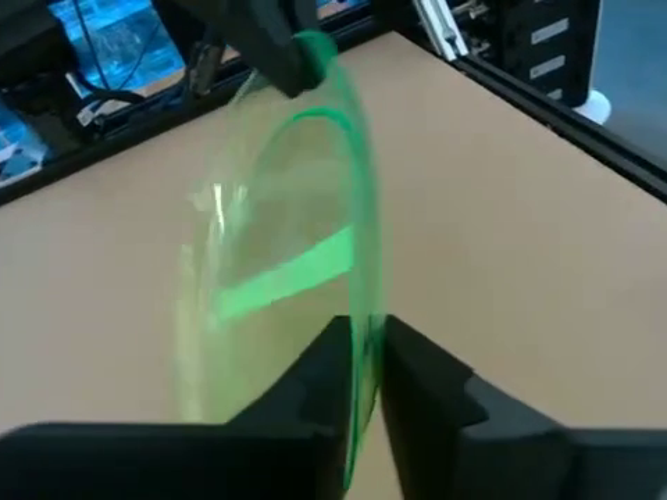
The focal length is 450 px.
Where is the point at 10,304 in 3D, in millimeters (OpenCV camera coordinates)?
(-246, 42, 332)

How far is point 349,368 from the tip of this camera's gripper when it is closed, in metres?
0.033

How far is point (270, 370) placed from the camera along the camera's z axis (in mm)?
223

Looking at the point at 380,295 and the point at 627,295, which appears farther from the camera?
the point at 380,295

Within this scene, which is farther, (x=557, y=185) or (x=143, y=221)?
(x=143, y=221)

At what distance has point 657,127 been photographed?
1.513m

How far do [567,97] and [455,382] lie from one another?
638 millimetres

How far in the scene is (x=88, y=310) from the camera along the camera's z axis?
0.302 metres

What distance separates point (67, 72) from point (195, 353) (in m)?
0.332

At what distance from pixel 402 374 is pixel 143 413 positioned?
0.652 feet

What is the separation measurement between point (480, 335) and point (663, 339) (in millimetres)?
72

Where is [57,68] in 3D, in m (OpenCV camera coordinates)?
(-0.255, -0.168, 0.406)

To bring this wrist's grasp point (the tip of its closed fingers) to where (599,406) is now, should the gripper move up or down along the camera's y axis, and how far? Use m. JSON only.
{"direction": "down", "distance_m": 0.041}

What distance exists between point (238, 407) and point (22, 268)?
0.264m

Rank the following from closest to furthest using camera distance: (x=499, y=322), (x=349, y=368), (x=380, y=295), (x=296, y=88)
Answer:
(x=349, y=368) → (x=296, y=88) → (x=499, y=322) → (x=380, y=295)

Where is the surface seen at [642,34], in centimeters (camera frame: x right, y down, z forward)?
(129.7, -90.7, 192.1)

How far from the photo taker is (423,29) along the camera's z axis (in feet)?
1.473

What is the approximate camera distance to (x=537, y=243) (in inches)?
9.38

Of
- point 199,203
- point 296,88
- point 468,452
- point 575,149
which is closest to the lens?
point 468,452

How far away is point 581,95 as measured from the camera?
0.603 meters

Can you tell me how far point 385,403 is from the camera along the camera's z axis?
9.3cm

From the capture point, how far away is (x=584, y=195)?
25.2cm

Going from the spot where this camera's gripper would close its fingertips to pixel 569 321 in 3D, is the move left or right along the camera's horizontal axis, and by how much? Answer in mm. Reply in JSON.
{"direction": "right", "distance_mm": 99}

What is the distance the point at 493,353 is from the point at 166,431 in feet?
0.631

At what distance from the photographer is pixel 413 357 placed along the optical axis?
3.18 inches

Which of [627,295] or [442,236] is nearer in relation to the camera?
[627,295]

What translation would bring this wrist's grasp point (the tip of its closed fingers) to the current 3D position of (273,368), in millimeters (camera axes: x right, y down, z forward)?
(-37, 39, 113)
